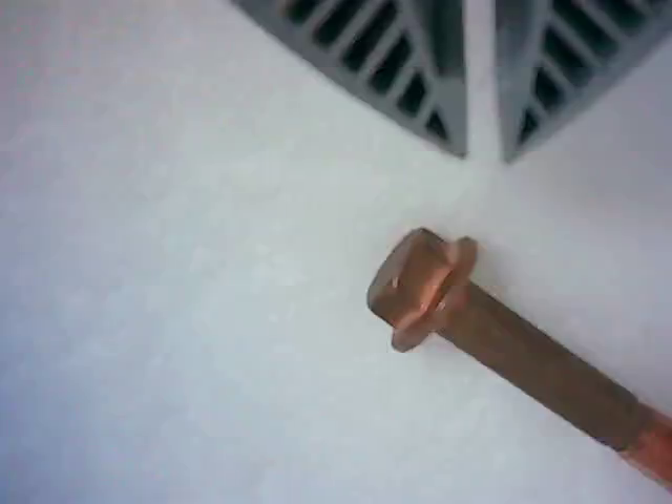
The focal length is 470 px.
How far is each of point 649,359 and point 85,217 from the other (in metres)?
0.203

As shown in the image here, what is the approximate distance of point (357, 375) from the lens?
0.158m

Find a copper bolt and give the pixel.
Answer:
(494,336)

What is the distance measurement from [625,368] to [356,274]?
0.094 m

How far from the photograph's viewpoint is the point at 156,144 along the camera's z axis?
184mm

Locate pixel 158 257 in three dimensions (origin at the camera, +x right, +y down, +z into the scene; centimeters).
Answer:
(-6.4, 0.2, 17.0)

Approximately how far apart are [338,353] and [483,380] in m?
0.049

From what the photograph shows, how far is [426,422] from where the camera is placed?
153 mm

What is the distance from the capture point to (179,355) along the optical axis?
160 millimetres

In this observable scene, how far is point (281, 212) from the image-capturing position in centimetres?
17.5

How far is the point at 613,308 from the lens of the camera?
16.4 cm

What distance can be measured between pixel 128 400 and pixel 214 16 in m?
0.157

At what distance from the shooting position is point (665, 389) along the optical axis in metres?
0.155

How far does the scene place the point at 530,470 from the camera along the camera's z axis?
148 mm

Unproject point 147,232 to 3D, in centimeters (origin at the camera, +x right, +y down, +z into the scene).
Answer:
(-6.9, -0.7, 17.3)
